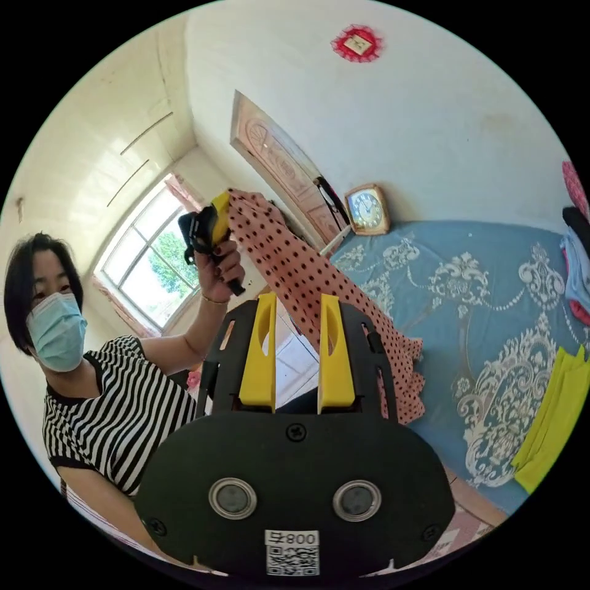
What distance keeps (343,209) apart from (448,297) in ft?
3.654

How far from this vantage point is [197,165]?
225.1 cm

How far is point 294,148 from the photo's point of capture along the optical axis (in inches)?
42.92

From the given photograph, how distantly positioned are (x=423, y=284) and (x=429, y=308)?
4.65 inches

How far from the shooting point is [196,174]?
2299 millimetres

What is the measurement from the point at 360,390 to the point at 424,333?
0.520 metres

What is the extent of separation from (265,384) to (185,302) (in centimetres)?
343.8

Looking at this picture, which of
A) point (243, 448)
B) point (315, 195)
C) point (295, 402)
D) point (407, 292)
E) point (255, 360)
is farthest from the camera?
point (315, 195)

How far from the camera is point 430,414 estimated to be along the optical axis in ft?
0.889

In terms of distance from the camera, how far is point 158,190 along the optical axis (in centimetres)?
224.3

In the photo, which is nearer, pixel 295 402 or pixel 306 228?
pixel 295 402

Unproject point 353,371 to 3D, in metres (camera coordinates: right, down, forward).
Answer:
(0.026, 0.031, 0.069)

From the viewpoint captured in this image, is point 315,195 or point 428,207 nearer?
point 428,207

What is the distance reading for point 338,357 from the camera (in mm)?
75

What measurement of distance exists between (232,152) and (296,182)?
113.3cm

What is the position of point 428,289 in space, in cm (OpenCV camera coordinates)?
(48.4, -4.3, 50.6)

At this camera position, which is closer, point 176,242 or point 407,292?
point 407,292

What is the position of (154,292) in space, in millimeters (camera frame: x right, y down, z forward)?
(-2726, -175, 2727)

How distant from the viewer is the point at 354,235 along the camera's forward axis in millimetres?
1191

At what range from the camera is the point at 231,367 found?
0.070 metres

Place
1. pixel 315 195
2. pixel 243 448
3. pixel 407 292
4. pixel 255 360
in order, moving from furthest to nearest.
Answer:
pixel 315 195 → pixel 407 292 → pixel 255 360 → pixel 243 448

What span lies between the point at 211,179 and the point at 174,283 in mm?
2035

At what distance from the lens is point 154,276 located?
2671 millimetres
